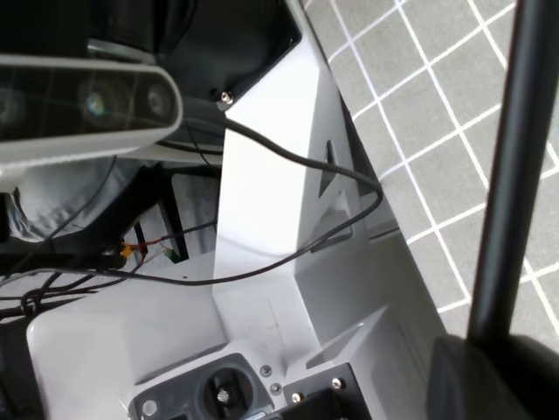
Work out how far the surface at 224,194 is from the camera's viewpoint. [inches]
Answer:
18.9
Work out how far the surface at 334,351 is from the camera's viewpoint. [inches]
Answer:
17.5
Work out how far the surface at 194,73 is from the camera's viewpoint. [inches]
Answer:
14.9
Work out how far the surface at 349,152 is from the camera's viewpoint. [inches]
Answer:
17.7
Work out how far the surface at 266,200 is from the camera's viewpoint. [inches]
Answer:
18.0
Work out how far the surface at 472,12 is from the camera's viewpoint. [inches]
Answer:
12.1
